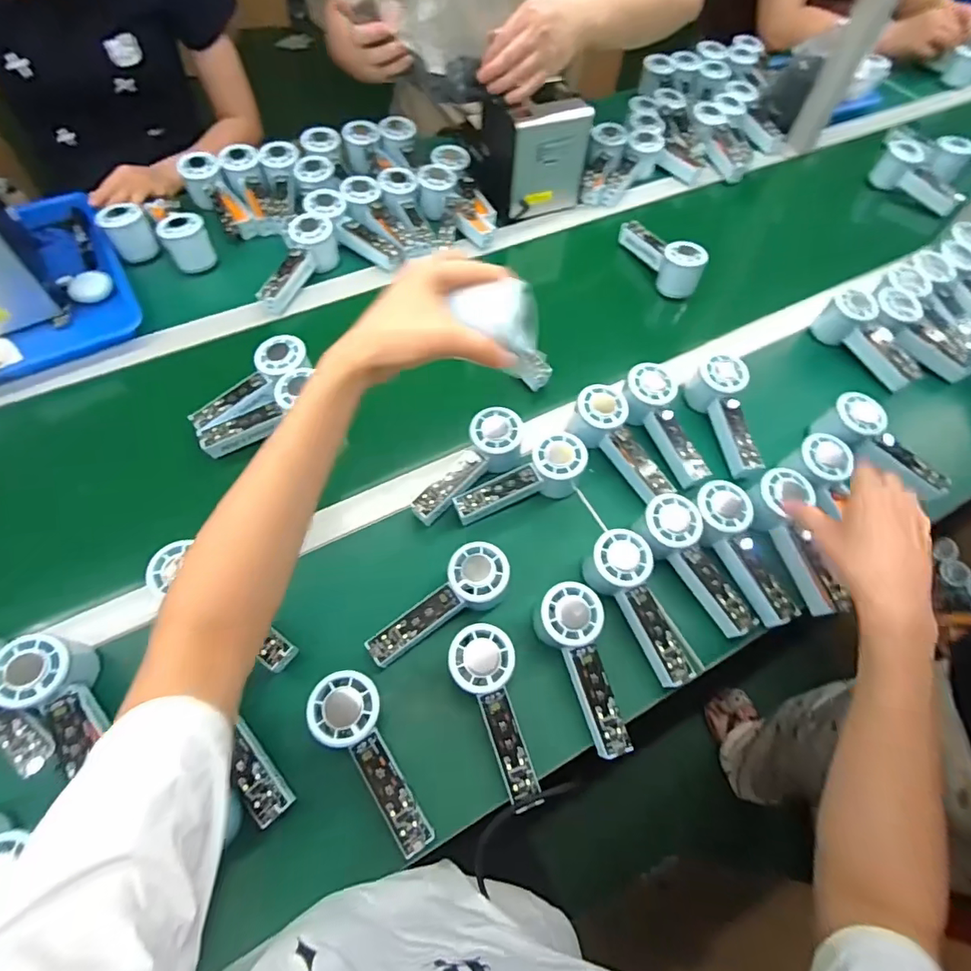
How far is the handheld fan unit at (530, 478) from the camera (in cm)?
56.0
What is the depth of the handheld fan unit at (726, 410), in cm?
61.3
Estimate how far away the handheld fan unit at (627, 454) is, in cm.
58.0
